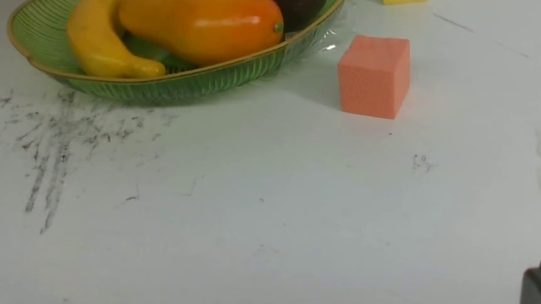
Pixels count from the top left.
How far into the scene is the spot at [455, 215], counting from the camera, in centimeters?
27.7
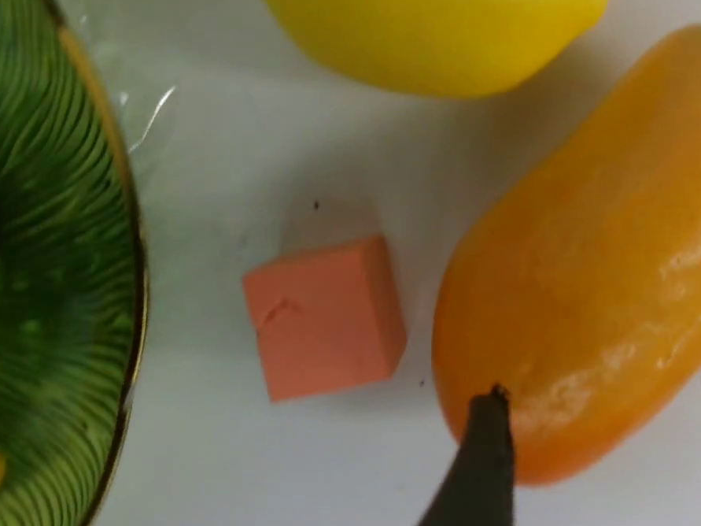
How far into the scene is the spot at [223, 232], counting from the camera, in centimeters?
23.5
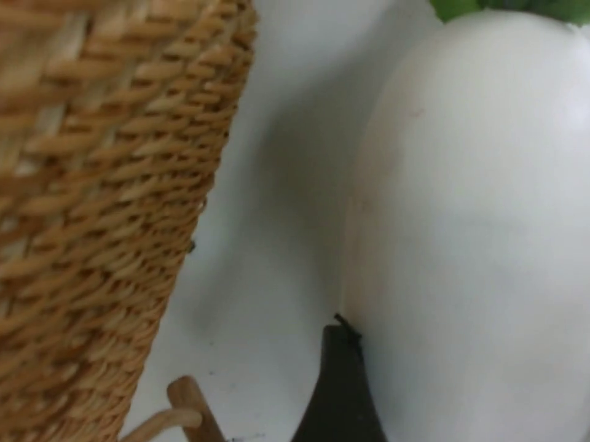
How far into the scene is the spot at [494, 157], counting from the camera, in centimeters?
9.3
